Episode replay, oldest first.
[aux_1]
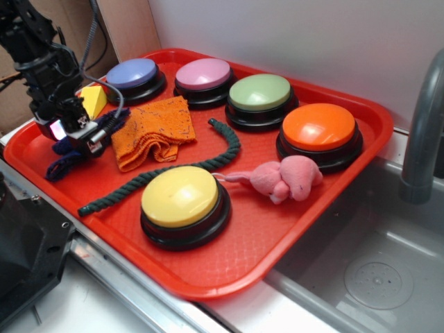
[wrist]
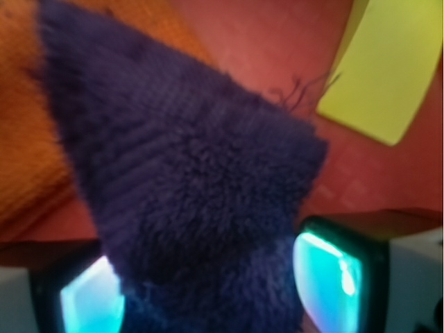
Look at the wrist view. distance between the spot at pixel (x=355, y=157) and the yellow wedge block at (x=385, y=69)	3 cm.
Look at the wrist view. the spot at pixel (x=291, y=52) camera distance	8 cm.
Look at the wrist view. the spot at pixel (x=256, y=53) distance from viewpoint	8 cm.
